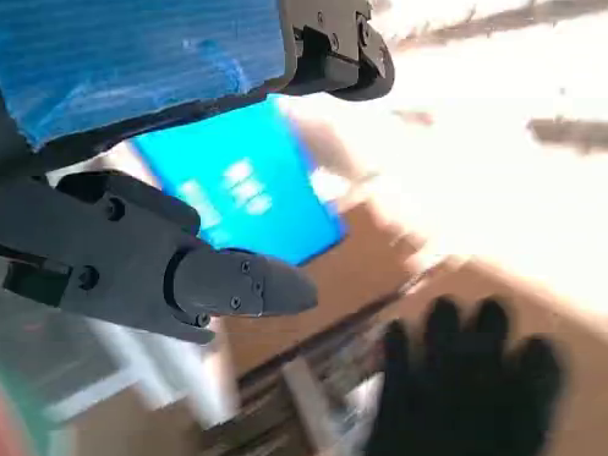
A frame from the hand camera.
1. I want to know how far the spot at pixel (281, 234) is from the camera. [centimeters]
around 119.7 centimeters
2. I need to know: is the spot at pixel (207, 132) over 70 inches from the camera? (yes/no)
no
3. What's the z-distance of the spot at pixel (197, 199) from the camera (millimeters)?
around 1093 millimeters
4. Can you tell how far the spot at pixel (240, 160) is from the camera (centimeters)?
around 110.3 centimeters
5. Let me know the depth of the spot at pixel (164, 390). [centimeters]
around 107.3 centimeters
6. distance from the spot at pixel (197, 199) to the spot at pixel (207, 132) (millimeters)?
around 154 millimeters
